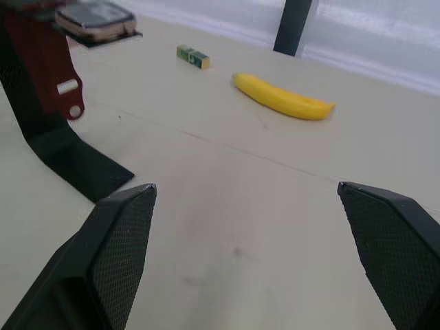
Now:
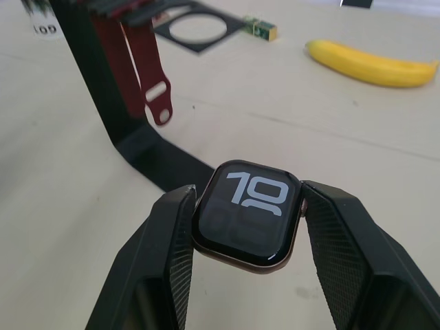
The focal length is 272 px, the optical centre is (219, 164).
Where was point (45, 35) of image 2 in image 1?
out of view
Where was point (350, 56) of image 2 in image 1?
[266, 89]
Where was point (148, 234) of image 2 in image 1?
on the gripper
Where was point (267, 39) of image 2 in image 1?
[199, 67]
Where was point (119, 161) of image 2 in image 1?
[32, 158]
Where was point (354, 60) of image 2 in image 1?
[269, 92]
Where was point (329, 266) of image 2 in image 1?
on the gripper
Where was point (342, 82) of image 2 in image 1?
[259, 109]
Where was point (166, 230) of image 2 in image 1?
on the gripper
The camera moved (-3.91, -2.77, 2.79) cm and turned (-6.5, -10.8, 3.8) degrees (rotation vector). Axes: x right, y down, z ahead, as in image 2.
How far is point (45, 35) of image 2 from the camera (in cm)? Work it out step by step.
In image 1: out of view, so can't triangulate
Estimated depth: about 51.0 cm
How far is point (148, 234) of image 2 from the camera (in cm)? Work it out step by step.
In image 1: it moves with the camera, so can't triangulate
Estimated depth: about 6.7 cm
